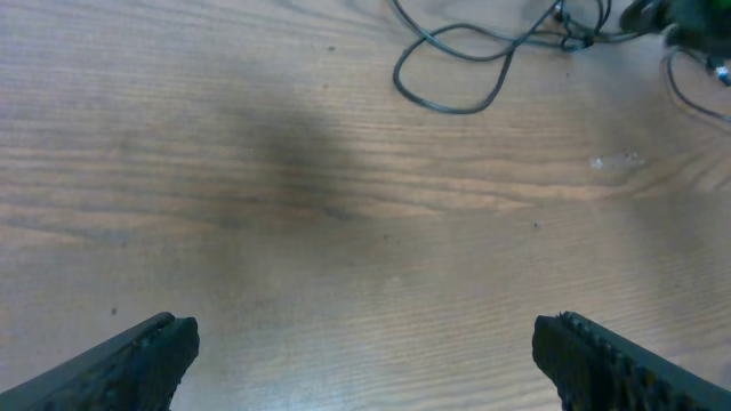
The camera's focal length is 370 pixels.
(1) farther from camera: the surface at (167, 364) than the surface at (310, 42)?
Solution: No
(2) What's the distance between the surface at (310, 42) and the surface at (354, 55)?
Solution: About 4.5 centimeters
(3) Which is closer: the surface at (354, 55), the surface at (359, 225)?
Solution: The surface at (359, 225)
(4) farther from camera: the surface at (604, 354) than the surface at (701, 45)?
Solution: No
